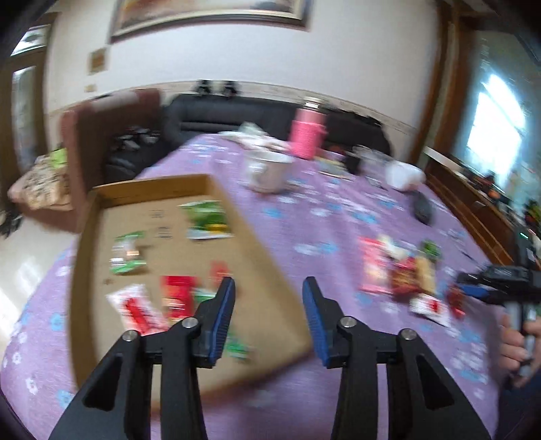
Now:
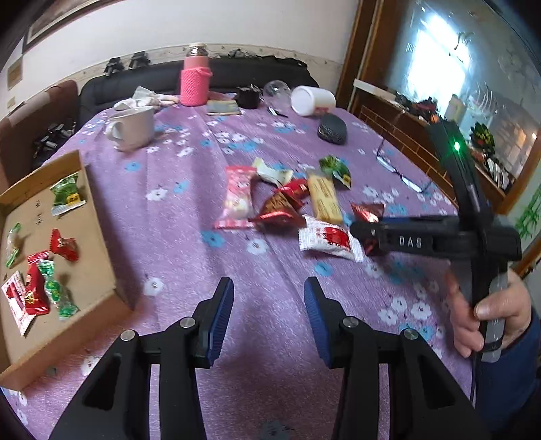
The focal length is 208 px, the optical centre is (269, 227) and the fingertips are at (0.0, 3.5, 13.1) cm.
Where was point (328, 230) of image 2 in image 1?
[428, 301]
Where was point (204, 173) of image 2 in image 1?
[343, 238]
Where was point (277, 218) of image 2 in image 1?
[404, 288]
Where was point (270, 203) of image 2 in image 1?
[397, 276]
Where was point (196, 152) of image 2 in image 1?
[332, 216]
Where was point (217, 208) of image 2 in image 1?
[360, 272]
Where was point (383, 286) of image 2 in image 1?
[455, 343]
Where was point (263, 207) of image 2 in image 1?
[392, 278]
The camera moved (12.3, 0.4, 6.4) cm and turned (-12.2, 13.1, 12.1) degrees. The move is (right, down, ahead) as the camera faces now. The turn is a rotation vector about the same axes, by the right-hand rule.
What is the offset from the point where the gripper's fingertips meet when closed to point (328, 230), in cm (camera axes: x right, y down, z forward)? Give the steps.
Same point in image 1: (428, 301)
Lens distortion: too large to triangulate
Depth: about 19.5 cm
Right of the camera: about 5.7 cm
Down from the camera: about 0.3 cm
Offset = (right, down, depth) - fingertips = (5.7, 0.3, 19.5) - (0.0, 3.5, 13.1) = (5.7, -3.2, 6.4) cm
Would the fingertips close on that exact spot? no
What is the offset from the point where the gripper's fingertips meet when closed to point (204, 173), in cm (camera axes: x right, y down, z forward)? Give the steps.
Same point in image 1: (343, 238)
Lens distortion: too large to triangulate
Depth: about 25.9 cm
Right of the camera: about -8.6 cm
Down from the camera: about -7.2 cm
Offset = (right, down, depth) - fingertips = (-8.6, -7.2, 25.9) - (0.0, 3.5, 13.1) = (-8.6, -10.7, 12.8) cm
Would the fingertips close on that exact spot? no
